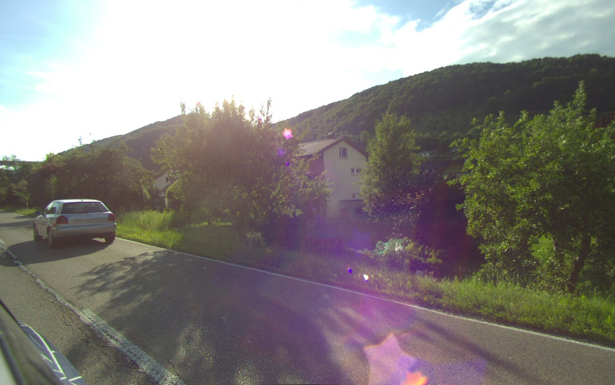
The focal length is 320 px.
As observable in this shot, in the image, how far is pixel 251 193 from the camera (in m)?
14.2

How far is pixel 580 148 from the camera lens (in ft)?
19.3

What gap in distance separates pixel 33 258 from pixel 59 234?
0.84 m

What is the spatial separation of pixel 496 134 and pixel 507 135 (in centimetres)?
98

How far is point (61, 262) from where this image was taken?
739cm

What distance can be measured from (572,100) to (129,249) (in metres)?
12.2

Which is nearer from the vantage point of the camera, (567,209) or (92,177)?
(567,209)

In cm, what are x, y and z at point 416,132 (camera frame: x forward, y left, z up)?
(2011, -717, 362)

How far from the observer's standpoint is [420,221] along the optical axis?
48.5 ft

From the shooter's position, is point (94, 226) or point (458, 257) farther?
point (458, 257)

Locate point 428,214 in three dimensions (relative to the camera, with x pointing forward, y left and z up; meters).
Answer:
(15.55, -6.13, -1.10)

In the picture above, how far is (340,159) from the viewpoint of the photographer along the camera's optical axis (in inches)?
1320

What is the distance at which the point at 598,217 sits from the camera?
17.5 feet

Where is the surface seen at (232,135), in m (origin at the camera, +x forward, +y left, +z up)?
(12.78, 2.82, 2.16)

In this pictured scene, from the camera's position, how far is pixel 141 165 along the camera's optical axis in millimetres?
29836

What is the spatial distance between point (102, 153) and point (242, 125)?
2128cm

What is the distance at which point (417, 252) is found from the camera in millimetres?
13845

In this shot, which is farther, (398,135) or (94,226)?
(398,135)

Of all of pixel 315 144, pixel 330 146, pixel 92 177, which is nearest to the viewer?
pixel 92 177

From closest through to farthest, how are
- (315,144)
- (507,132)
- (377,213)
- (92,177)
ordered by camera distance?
(507,132), (377,213), (92,177), (315,144)

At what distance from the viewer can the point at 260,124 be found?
11.2 m

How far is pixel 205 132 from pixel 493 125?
8.44 metres

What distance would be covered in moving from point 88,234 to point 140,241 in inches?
103
